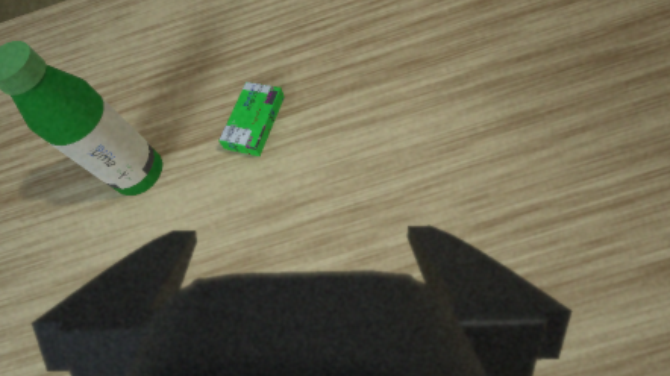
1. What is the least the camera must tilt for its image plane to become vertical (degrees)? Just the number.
64
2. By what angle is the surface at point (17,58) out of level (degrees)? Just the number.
1
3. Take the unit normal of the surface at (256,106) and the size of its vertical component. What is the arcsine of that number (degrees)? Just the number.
90
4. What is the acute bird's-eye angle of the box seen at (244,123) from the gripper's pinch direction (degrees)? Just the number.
70
